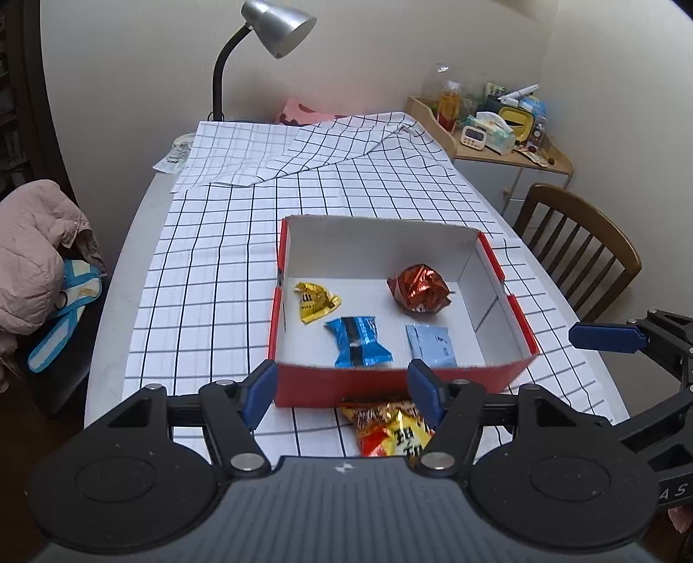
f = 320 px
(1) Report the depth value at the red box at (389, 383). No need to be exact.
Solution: 296 mm
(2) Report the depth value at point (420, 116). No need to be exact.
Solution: 940 mm
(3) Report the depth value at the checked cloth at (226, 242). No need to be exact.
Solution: 525 mm
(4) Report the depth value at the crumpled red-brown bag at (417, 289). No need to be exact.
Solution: 431 mm
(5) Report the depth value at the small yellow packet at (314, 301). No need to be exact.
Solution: 424 mm
